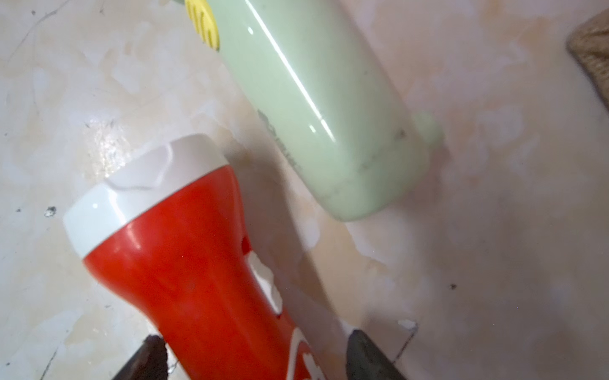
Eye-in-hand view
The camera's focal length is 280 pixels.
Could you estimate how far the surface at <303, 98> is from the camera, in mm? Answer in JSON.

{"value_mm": 74}

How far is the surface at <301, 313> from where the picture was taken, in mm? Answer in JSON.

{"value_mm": 108}

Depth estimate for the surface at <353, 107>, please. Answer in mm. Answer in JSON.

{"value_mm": 77}

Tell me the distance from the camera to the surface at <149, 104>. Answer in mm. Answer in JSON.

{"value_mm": 102}

